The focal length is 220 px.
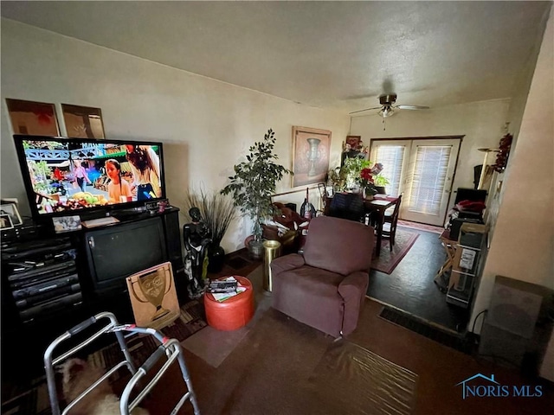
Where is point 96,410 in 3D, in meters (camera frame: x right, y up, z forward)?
(-1.02, -1.15, 1.27)

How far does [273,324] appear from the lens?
2.10m

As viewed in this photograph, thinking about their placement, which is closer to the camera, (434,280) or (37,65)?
(37,65)

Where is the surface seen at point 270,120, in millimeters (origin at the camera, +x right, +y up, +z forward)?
(-106, 1422, 3656)

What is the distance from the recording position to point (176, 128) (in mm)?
2570

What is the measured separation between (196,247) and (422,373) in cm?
222

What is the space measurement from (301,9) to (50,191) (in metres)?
2.17

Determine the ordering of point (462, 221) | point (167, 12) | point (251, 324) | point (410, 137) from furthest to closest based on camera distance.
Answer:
point (410, 137)
point (462, 221)
point (251, 324)
point (167, 12)

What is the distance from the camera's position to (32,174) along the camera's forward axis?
1.59 meters

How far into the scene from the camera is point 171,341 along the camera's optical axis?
1.09 meters

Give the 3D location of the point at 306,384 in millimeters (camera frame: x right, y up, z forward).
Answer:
(209, -1240, 1566)

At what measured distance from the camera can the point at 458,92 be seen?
3.26 meters

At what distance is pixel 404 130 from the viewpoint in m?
4.89

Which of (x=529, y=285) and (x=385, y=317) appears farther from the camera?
(x=385, y=317)

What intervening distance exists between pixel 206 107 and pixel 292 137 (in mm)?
1789

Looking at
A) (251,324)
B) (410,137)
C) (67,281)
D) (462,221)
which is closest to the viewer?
(67,281)

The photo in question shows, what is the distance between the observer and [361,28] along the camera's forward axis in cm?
156

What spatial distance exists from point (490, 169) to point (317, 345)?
4.17 meters

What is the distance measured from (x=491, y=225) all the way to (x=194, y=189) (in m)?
3.15

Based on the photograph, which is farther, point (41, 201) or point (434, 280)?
point (434, 280)

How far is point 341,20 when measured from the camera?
58.1 inches

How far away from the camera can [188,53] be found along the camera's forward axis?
2037mm

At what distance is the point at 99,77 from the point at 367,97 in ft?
11.4
